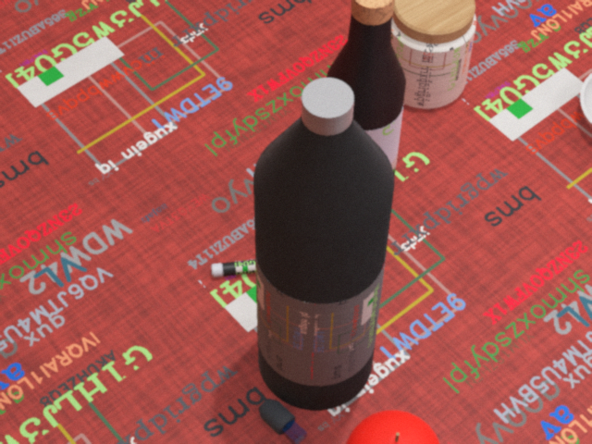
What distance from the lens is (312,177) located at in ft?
2.53

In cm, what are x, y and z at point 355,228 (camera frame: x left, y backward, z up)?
(-3.6, -79.1, -0.4)

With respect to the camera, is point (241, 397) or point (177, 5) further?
point (177, 5)

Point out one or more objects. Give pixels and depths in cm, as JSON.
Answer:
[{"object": "plug", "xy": [281, 421], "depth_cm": 96.0}, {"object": "bottle", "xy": [320, 251], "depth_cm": 80.2}]

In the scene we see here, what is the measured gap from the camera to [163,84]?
1161 mm

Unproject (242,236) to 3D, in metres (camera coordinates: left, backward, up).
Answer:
(0.043, -1.070, -0.012)

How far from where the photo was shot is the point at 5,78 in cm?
116.3

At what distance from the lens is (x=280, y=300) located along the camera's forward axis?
34.12 inches

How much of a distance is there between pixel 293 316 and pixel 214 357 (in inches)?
5.94

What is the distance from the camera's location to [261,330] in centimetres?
93.6

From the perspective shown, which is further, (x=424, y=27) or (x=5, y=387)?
(x=424, y=27)

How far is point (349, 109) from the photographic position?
29.34 inches

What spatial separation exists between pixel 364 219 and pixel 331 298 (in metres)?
0.08

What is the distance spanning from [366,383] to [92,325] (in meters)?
0.22

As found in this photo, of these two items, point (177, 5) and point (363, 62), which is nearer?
point (363, 62)

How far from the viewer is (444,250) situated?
1.06 m

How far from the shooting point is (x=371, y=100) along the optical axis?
0.96m

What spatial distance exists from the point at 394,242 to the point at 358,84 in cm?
16.6
